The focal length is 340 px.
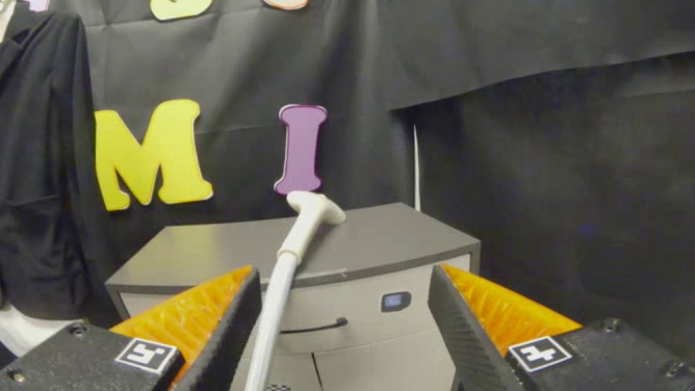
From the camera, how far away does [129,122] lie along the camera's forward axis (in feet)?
2.429

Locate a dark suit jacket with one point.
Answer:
(13, 178)

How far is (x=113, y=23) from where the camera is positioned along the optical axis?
0.659 metres

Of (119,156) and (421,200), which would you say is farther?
(421,200)

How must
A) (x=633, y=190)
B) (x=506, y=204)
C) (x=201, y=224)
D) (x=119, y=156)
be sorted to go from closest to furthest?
(x=633, y=190)
(x=506, y=204)
(x=119, y=156)
(x=201, y=224)

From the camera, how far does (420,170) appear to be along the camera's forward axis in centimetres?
98.1

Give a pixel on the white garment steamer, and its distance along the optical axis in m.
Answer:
(279, 302), 0.361 m

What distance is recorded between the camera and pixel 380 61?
0.923 m

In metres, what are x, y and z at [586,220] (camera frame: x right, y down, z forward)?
(0.399, 0.070, 0.460)

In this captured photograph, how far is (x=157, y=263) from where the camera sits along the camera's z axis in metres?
0.460

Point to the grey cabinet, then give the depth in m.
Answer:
(361, 250), 0.493 m

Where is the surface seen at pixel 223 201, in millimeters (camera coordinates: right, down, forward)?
(-352, 28, 913)

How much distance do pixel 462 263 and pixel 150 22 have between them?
1.014 m

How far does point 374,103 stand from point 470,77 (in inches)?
16.71

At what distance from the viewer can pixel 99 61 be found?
0.670 metres

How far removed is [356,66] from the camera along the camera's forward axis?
3.122 feet

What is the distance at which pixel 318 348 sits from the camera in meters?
0.437

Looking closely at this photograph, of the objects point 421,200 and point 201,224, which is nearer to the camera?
point 201,224

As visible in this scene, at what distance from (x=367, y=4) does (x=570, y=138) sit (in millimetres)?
790

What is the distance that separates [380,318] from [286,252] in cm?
17.1
